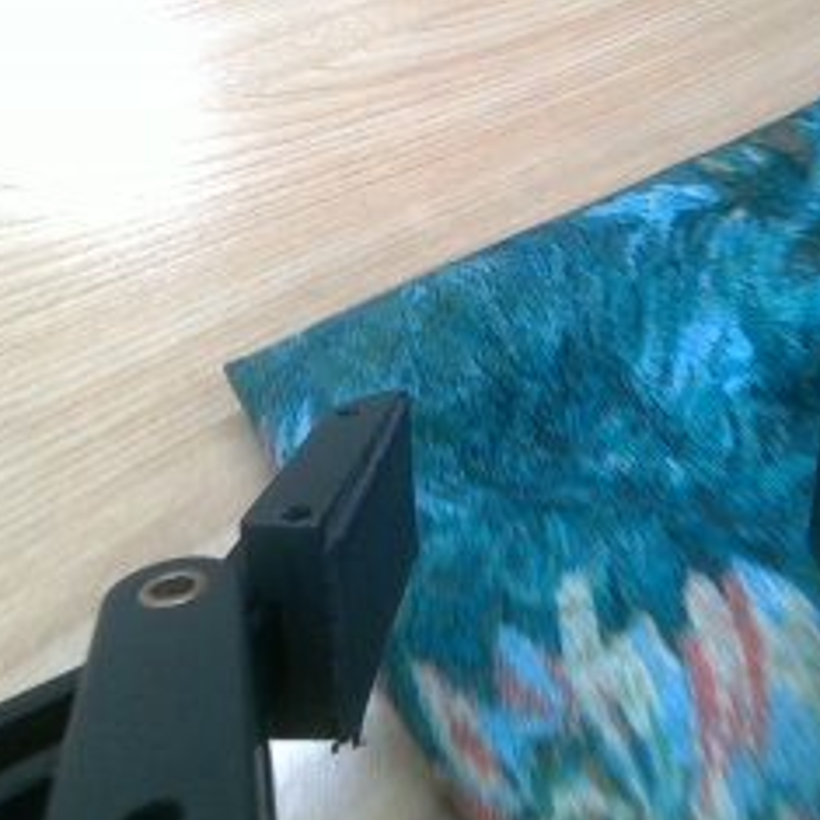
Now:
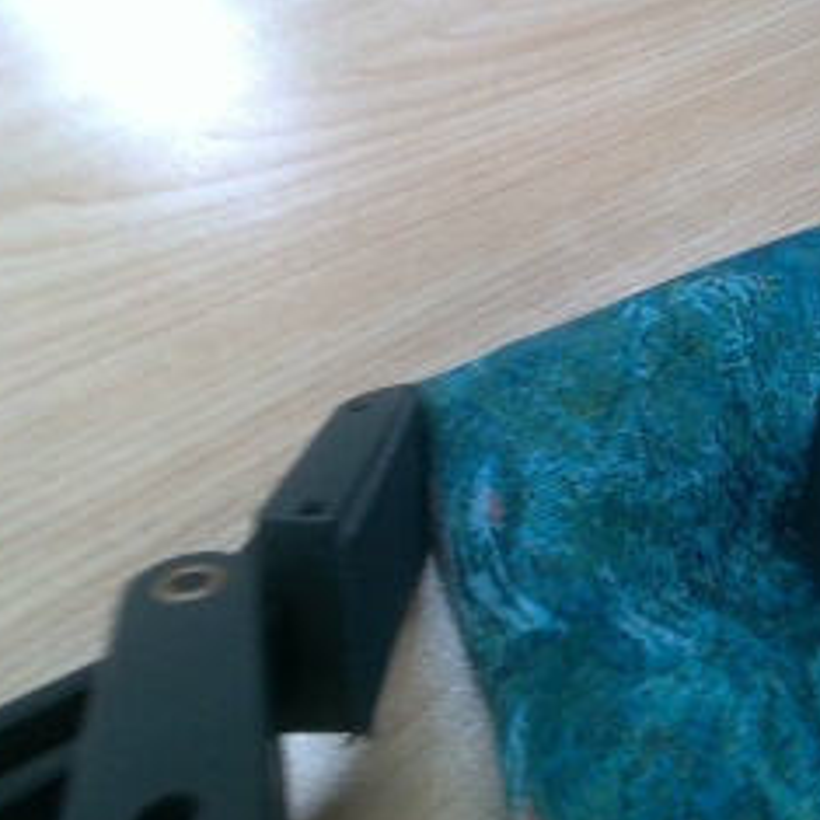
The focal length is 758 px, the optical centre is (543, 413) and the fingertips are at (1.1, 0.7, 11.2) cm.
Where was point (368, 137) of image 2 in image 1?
[265, 145]
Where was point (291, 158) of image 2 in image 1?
[204, 159]
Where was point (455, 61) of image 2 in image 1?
[334, 87]
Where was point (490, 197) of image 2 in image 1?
[360, 188]
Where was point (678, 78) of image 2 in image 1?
[509, 102]
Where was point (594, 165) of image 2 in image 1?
[442, 166]
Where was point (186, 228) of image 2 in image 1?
[121, 211]
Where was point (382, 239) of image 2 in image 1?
[276, 218]
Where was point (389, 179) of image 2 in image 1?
[282, 176]
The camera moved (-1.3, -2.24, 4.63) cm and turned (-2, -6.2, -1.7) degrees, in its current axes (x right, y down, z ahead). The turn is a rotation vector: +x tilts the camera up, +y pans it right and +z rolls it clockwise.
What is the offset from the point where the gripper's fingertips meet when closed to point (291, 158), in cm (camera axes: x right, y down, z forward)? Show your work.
Match in image 1: (204, 159)
Lens distortion: small, but the parallax is too slight for a reliable depth
Depth by eye ≈ 14.2 cm
Right of the camera = (x − centre x) × depth / focal length = (291 − 543) × 14.2 / 758 = -4.7 cm
Down from the camera = (y − centre y) × depth / focal length = (158 − 413) × 14.2 / 758 = -4.8 cm
From the fingertips = (right, down, depth) − fingertips = (-4.7, -4.8, 14.2) − (1.1, 0.7, 11.2) = (-5.8, -5.5, 3.0) cm
Is that point where the fingertips would close? no
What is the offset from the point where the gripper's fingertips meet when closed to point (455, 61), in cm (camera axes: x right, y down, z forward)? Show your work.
Match in image 1: (334, 87)
Lens distortion: small
Corrected for the turn = (334, 87) rotated by (2, 6.2, 1.7) degrees = (427, 58)
Parallax in x = 427 − 455 = -28 px
Pixels from centre = 427 − 543 = -116 px
Depth = (focal length × move right − pixels from centre × move ahead) / parallax = (758 × (-1.3) − (-116) × 4.63) / (-28) = (-985.4 − (-537.08)) / (-28) = -448.32 / (-28) = 16.0 cm
Right of the camera = (x − centre x) × depth / focal length = (455 − 543) × 16.0 / 758 = -1.9 cm
Down from the camera = (y − centre y) × depth / focal length = (61 − 413) × 16.0 / 758 = -7.4 cm
From the fingertips = (right, down, depth) − fingertips = (-1.9, -7.4, 16.0) − (1.1, 0.7, 11.2) = (-3.0, -8.1, 4.8) cm
Is that point where the fingertips would close? no
